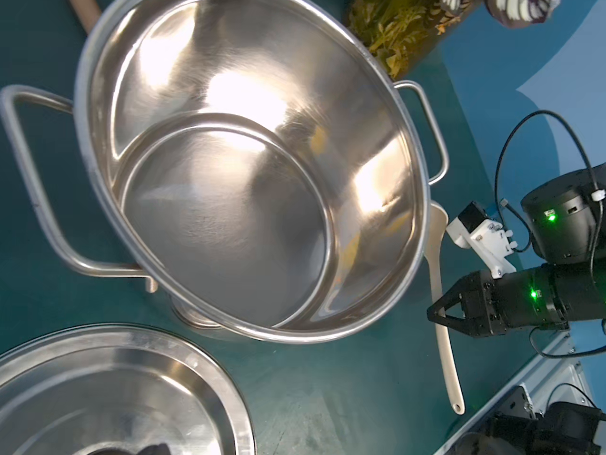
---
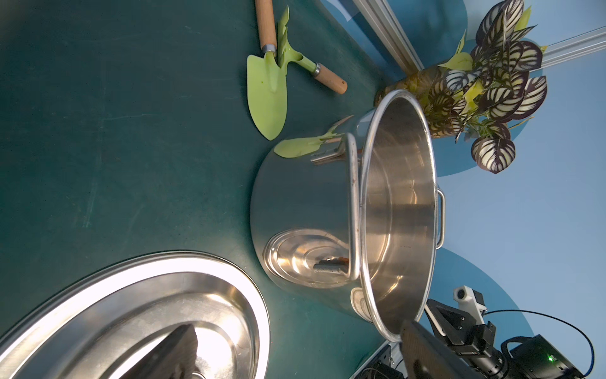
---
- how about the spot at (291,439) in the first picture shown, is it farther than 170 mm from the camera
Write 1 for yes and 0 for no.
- 1
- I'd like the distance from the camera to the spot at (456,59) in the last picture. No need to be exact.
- Roughly 406 mm
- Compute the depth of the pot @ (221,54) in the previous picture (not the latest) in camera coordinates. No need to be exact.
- Roughly 300 mm
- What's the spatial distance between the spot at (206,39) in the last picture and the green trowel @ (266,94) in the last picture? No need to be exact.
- Roughly 90 mm
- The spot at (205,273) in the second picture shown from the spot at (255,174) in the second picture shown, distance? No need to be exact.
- Roughly 131 mm
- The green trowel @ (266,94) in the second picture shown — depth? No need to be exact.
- Roughly 297 mm
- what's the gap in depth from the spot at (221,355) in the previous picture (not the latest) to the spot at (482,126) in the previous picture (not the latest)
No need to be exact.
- Roughly 305 mm
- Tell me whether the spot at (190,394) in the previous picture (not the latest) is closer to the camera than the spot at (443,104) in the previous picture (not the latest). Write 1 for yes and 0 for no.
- 1
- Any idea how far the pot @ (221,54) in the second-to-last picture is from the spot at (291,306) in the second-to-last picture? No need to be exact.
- Roughly 246 mm
